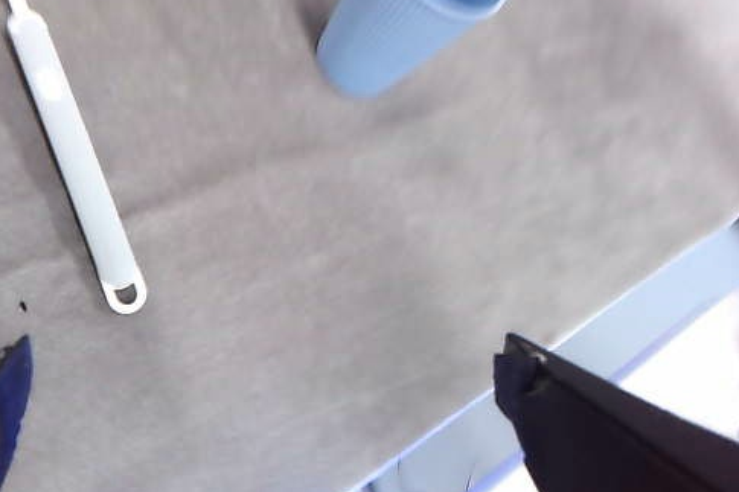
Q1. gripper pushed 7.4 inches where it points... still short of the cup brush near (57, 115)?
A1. Yes.

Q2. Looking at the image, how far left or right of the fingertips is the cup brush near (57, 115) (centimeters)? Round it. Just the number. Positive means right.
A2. -11

